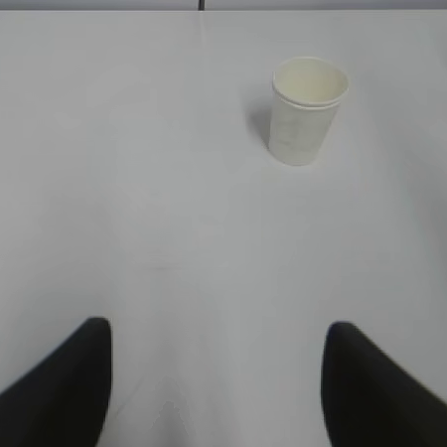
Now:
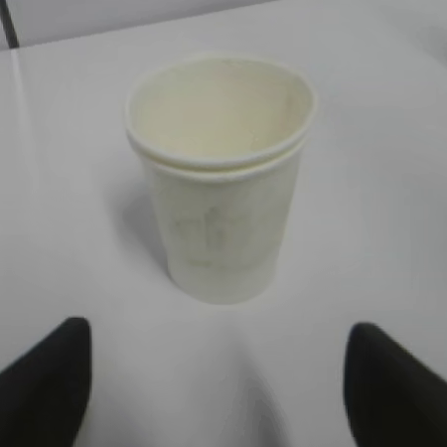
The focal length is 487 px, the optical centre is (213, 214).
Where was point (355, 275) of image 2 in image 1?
[350, 168]
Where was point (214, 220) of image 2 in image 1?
[295, 124]
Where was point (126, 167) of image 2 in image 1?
[256, 96]
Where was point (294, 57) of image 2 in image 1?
[367, 50]
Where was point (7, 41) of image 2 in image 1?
[197, 3]
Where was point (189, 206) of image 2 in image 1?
[287, 117]
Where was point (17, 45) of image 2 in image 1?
[203, 9]
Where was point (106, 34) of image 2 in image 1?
[256, 9]
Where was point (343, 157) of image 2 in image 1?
[369, 115]
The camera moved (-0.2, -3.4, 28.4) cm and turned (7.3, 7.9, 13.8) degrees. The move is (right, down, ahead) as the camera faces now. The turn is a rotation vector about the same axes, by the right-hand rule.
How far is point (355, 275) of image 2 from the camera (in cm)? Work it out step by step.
In image 1: (350, 168)
Lens distortion: small
Without the rotation = (350, 168) rotated by (-7.3, -7.9, -13.8) degrees = (273, 208)
Shift in x = 273 - 355 = -82 px
Pixels from centre = 273 - 213 = 60 px
Depth = (focal length × move right - pixels from centre × move ahead) / shift = (487 × (-0.2) - 60 × 28.4) / (-82) = (-97.4 - 1704) / (-82) = -1801.4 / (-82) = 22.0 cm
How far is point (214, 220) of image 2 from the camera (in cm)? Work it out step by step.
In image 1: (295, 124)
Lens distortion: small
Without the rotation = (295, 124) rotated by (-7.3, -7.9, -13.8) degrees = (211, 179)
Shift in y = 179 - 220 = -41 px
Pixels from centre = 179 - 214 = -35 px
Depth = (focal length × move down - pixels from centre × move ahead) / shift = (487 × (-3.4) - (-35) × 28.4) / (-41) = (-1655.8 - (-994)) / (-41) = -661.8 / (-41) = 16.1 cm
